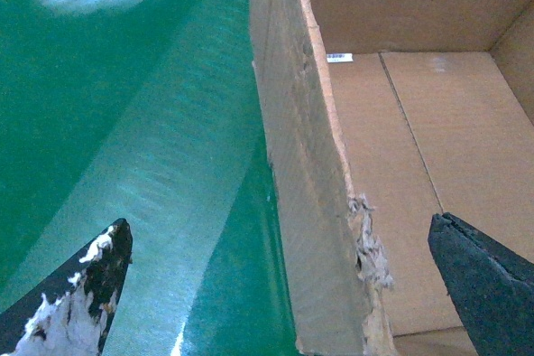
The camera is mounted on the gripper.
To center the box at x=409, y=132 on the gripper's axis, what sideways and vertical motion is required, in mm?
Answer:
Right by 159 mm / down by 113 mm
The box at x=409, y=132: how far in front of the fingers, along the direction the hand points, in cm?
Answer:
26.5 cm
